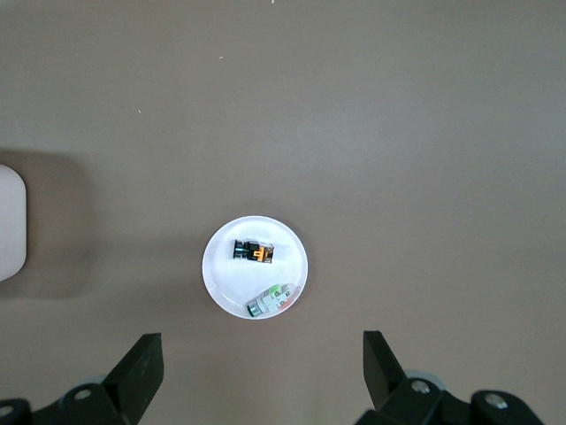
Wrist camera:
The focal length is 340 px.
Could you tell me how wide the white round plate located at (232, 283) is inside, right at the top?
17.1 cm.
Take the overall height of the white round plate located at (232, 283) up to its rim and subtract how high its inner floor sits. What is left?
1.4 cm.
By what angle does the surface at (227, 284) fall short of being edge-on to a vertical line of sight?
87°.
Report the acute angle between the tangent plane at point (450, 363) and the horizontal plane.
0°.
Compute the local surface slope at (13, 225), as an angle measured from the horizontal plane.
80°.
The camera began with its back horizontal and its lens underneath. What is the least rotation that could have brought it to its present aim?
5°.
